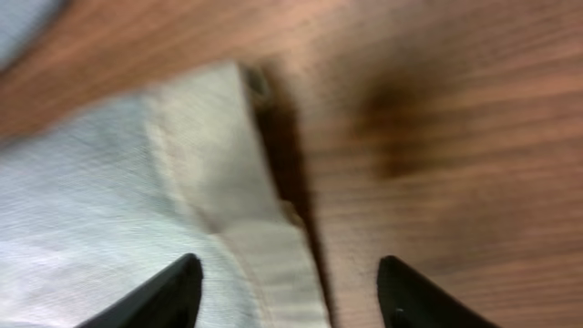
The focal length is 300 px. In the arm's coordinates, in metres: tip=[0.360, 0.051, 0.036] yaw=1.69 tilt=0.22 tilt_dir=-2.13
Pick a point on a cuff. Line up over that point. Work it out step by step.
Cuff: pixel (209, 156)
Where the gripper would land: (305, 210)
Gap right in the picture: about -0.047 m
Gap up in the picture: about 0.024 m
Picture right, in the arm's axes = (cos(yaw), sin(yaw)) = (cos(1.69), sin(1.69)) = (-0.119, 0.993)
Picture up, in the arm's axes = (-sin(yaw), cos(yaw)) = (-0.993, -0.119)
Move = gap right * picture right + gap up * picture up = -0.047 * (-0.119, 0.993) + 0.024 * (-0.993, -0.119) = (-0.018, -0.050) m
New position = tip + move = (0.360, 0.051) + (-0.018, -0.050) = (0.342, 0.001) m
Length of the move = sqrt((-0.018)^2 + (-0.050)^2) = 0.053 m
Lined up before the move (within 0.02 m)? 0.053 >= 0.02, so no
